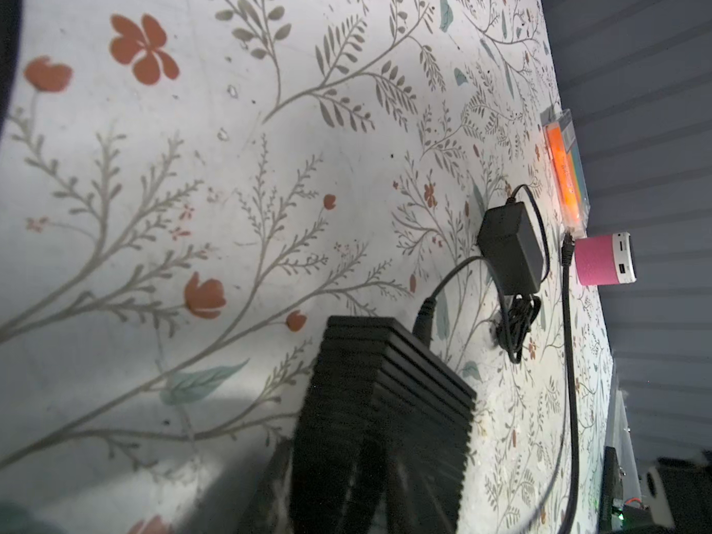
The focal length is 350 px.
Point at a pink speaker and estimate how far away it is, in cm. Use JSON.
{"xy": [604, 256], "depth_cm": 44.0}
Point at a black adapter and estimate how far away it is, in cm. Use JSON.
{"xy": [509, 245], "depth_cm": 22.0}
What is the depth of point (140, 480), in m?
0.077
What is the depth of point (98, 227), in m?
0.076
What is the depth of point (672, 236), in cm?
52.6
